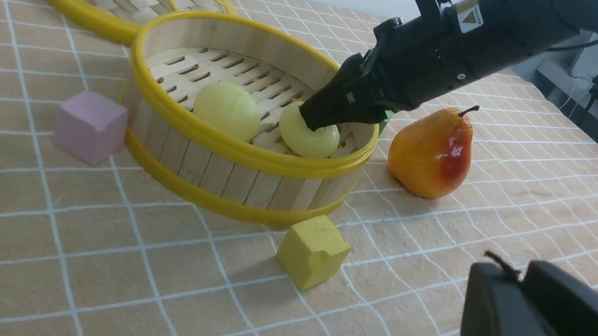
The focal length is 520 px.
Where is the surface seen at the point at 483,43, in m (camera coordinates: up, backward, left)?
(0.083, -0.346, -0.123)

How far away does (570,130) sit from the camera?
36.71 inches

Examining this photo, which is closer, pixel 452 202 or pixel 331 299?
pixel 331 299

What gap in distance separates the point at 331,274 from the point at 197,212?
110mm

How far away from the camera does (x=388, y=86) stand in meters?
0.381

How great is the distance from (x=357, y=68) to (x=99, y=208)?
0.694 ft

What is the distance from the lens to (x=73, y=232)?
1.079 ft

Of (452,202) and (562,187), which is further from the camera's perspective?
(562,187)

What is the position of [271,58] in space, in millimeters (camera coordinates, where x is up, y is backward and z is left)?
(116, -552, 29)

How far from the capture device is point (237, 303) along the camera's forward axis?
0.338m

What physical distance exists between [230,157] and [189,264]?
0.079m

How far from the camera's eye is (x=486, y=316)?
10.1cm

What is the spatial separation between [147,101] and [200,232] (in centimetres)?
10.1

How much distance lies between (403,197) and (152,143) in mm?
258

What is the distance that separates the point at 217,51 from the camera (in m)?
0.534

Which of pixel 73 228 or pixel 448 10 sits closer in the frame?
pixel 73 228

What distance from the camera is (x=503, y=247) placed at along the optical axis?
52.7 cm

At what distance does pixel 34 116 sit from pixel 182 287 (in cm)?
18.0

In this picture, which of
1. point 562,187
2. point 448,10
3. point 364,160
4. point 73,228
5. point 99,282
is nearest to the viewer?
point 99,282

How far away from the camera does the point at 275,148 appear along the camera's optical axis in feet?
1.473

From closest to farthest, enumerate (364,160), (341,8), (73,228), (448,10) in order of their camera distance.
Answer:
(73,228), (448,10), (364,160), (341,8)

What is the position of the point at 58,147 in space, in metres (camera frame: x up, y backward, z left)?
(0.015, -0.380, 0.173)

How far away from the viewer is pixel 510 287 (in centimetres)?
10.1
